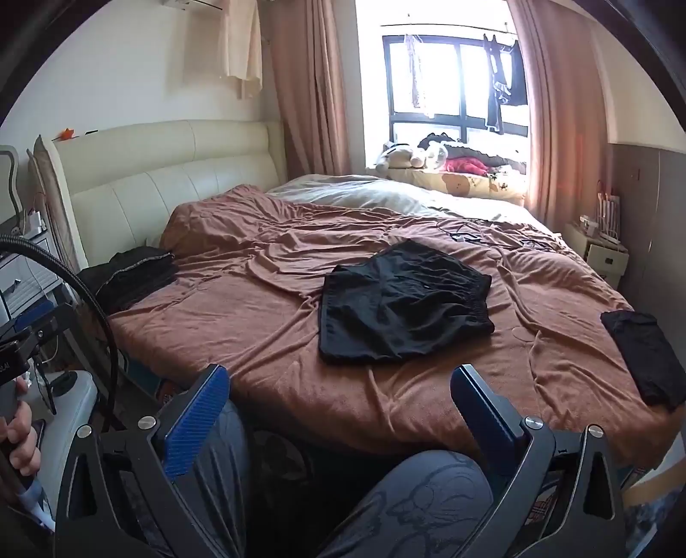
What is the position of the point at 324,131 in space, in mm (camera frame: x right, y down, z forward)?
(-91, -954, 1378)

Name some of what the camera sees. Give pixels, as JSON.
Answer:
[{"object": "brown bedspread", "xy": [257, 300]}]

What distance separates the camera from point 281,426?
31.3cm

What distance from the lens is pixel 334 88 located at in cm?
127.3

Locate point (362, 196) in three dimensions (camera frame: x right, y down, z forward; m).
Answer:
(0.093, -0.404, 1.072)

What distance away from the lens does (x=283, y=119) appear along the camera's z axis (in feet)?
4.657

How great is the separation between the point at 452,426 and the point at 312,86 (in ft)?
5.759

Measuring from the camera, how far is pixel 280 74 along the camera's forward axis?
1.264 m

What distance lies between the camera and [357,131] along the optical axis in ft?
4.661

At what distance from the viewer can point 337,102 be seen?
1.322 metres

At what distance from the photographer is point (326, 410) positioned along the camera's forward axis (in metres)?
0.291

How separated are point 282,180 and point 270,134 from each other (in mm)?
332

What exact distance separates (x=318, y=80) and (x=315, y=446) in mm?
1762

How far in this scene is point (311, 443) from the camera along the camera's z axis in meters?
0.306
